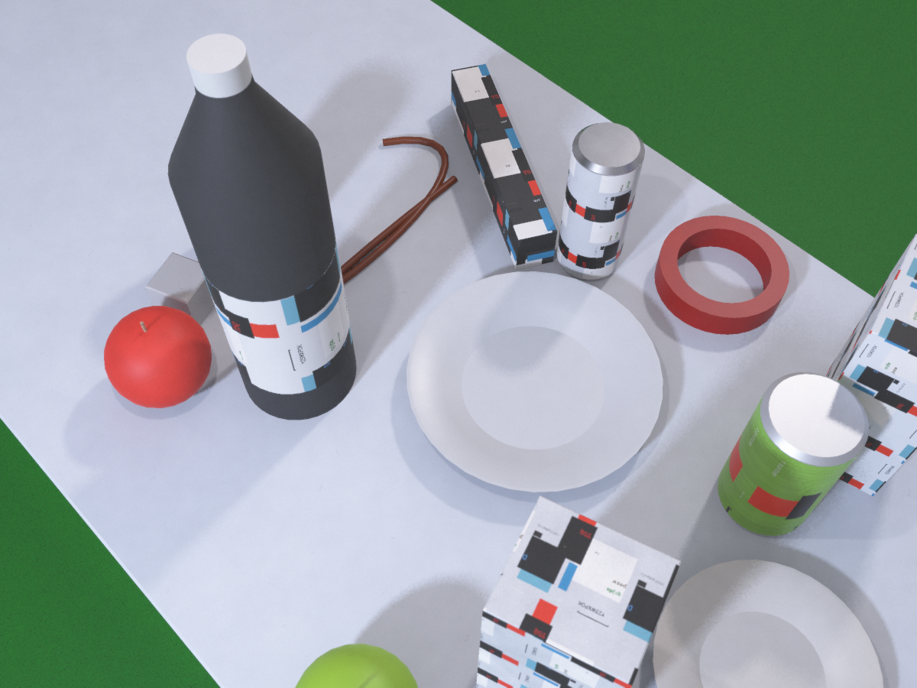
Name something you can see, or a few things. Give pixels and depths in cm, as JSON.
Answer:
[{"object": "can", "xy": [792, 452], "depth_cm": 57.1}]

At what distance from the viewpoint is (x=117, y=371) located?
674 millimetres

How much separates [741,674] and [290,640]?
29.6 cm

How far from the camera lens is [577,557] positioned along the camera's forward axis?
46.9cm

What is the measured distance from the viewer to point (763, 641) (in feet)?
2.048

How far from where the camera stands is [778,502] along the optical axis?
0.619 m

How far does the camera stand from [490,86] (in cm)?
85.4

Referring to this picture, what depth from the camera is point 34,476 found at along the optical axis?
5.390 ft

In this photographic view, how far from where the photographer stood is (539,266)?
0.797m

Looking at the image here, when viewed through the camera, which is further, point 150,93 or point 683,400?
point 150,93

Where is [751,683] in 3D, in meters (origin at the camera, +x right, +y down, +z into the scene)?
(0.189, 0.219, 0.610)

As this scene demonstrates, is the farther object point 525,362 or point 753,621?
point 525,362

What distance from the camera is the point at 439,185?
2.747ft

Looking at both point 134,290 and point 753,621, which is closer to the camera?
point 753,621

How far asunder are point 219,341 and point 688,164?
4.963 ft

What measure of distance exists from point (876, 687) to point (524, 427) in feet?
0.942

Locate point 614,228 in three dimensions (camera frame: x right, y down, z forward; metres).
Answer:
(0.121, -0.090, 0.731)

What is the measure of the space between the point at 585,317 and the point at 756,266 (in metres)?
0.161
